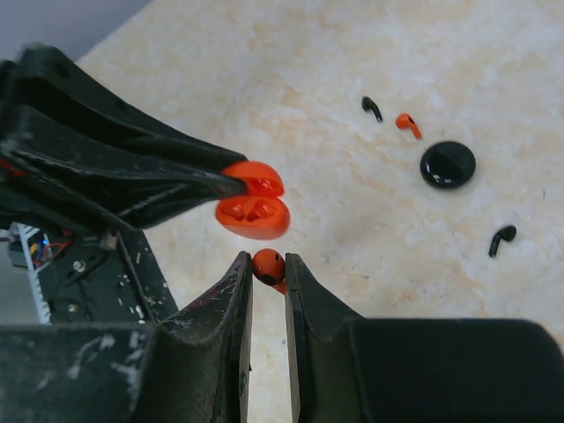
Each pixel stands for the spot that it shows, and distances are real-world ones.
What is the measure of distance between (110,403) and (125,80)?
1.901 ft

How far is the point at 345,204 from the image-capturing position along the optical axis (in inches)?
14.12

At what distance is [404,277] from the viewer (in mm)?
321

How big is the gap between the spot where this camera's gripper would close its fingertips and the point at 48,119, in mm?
121

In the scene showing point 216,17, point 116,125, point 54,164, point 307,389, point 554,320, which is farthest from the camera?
point 216,17

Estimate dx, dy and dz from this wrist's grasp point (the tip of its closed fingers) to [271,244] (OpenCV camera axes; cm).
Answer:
(-0.7, 1.2, 22.0)

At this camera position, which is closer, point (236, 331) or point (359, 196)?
point (236, 331)

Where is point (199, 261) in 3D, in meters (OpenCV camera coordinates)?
(-0.093, 0.053, 0.389)

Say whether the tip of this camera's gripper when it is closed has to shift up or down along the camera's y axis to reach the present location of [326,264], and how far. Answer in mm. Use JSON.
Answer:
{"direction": "down", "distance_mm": 30}

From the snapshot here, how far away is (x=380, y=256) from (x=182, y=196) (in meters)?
0.20

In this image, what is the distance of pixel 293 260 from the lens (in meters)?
0.13

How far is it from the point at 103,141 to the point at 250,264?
12.8 cm

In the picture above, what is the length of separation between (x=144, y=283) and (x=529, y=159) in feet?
1.40

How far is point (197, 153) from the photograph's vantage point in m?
0.21

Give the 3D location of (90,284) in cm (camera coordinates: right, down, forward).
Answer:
(-23.3, 8.5, 41.7)

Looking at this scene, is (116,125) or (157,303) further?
(157,303)

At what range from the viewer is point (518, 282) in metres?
0.29

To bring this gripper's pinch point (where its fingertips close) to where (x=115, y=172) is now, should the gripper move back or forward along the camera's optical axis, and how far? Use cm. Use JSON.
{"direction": "forward", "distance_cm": 2.6}

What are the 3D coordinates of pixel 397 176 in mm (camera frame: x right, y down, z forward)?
(117, -38, 351)

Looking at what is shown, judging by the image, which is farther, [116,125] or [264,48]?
[264,48]

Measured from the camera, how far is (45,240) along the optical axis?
461 millimetres

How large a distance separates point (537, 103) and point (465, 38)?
0.348ft

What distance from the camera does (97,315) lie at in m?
0.40

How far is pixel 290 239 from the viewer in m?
0.36

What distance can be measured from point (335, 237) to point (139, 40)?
1.461 ft

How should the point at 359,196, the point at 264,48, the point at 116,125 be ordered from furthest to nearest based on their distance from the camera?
1. the point at 264,48
2. the point at 359,196
3. the point at 116,125

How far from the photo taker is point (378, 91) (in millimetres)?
386
